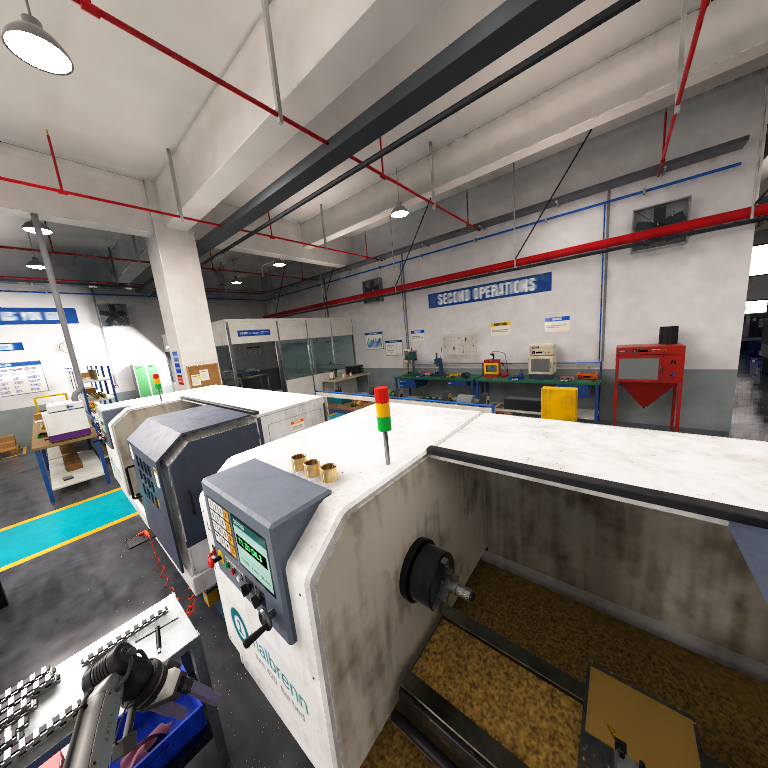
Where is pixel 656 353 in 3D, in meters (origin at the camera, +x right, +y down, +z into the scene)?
(4.233, -0.474, 4.432)

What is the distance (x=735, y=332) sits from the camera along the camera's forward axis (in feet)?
14.13

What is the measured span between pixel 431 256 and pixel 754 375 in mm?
9473

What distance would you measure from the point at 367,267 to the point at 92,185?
572.6 centimetres

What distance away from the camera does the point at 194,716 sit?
52.45 inches

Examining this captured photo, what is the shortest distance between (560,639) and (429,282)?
22.248ft

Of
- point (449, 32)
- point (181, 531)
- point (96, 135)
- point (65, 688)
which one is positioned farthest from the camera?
point (96, 135)

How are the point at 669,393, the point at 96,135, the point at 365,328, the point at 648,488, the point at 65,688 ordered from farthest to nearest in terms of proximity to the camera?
the point at 365,328 > the point at 669,393 > the point at 96,135 > the point at 65,688 > the point at 648,488

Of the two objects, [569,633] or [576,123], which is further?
[576,123]

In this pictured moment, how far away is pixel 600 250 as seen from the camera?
478.4 centimetres

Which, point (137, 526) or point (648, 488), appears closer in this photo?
point (648, 488)

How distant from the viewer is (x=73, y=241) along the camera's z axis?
23.465ft

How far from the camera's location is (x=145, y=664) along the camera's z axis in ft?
1.80

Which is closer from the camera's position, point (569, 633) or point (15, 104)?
point (569, 633)

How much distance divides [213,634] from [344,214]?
7047 mm

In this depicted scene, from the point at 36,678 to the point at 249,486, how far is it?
1.23 m

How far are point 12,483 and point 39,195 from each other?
192.03 inches

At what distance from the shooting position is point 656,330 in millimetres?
4844

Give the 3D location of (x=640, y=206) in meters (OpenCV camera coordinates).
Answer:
(4.216, -2.917, 4.688)

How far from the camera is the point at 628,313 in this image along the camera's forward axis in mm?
5027

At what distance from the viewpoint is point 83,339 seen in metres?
8.12

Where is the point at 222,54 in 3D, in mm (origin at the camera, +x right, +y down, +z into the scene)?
(-1671, -3408, 2951)

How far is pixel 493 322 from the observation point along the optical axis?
21.321ft
